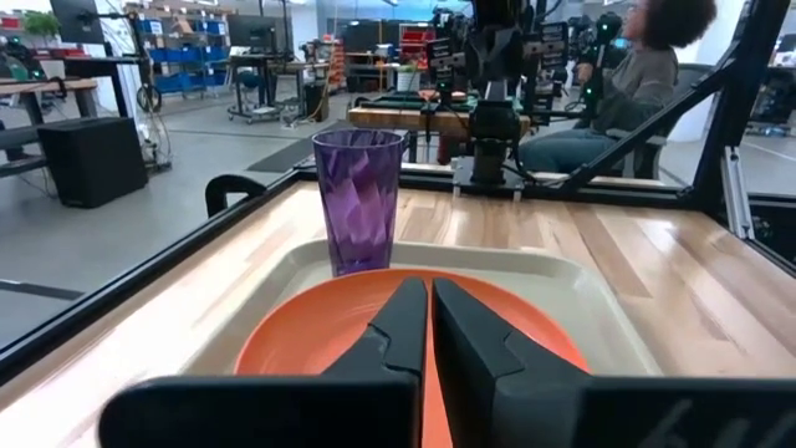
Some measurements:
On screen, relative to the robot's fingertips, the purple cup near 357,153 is higher.
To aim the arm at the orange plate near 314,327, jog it 8.0 centimeters to the left and 13.0 centimeters down.
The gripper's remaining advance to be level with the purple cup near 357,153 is 26.4 centimeters.
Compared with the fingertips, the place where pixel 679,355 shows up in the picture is lower.
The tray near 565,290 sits 37.2 centimeters from the gripper's fingertips.
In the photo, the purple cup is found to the left of the gripper.
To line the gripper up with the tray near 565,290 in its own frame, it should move 16.8 centimeters to the right and 15.8 centimeters down.
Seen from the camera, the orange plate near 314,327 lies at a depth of 32.3 centimeters.
